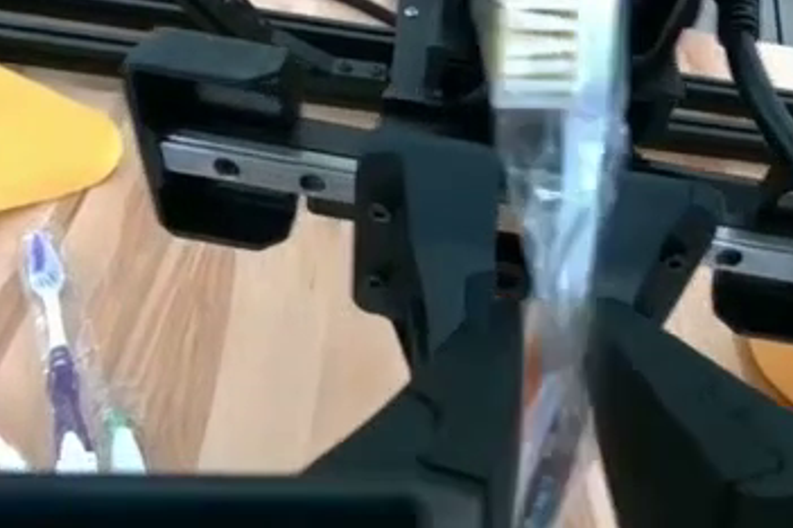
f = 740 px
What distance is the toothbrush at pixel (44, 262) from the camera at in cm? Reply in plain English. The depth is 34.6 centimeters.
Does the toothbrush at pixel (44, 262) lie on the left-hand or right-hand side of the gripper? Reply in plain English. Easy: left.
